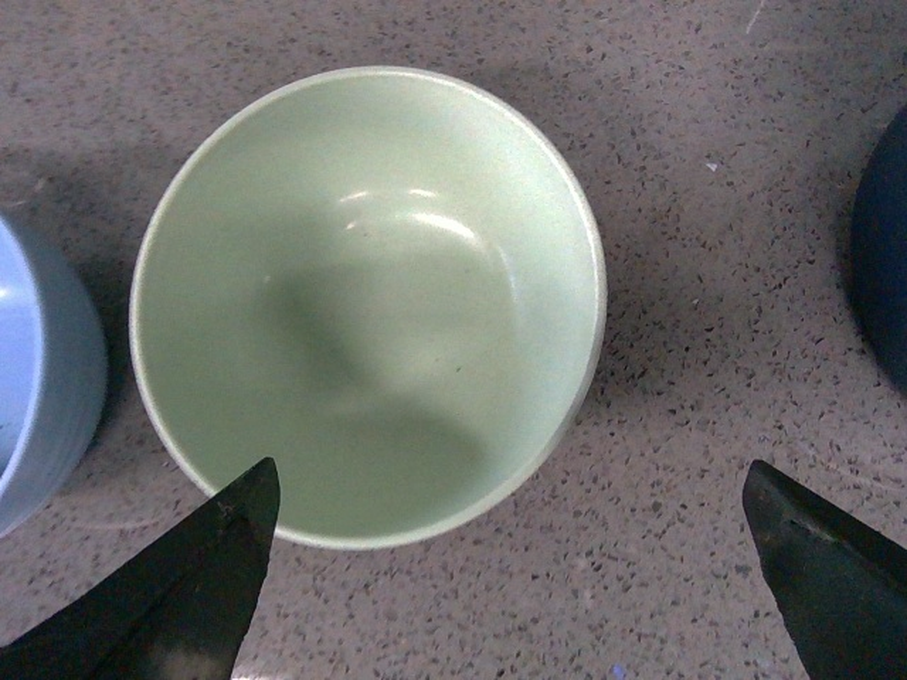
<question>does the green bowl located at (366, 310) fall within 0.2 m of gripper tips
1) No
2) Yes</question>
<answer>2</answer>
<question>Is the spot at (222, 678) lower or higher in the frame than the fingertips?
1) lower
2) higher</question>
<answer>1</answer>
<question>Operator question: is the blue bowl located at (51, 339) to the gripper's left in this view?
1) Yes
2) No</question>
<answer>1</answer>
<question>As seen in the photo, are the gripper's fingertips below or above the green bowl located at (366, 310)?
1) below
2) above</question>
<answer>1</answer>
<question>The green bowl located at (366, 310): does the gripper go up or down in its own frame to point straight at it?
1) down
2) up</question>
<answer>1</answer>
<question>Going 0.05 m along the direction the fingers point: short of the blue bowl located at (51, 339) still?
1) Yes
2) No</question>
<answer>1</answer>
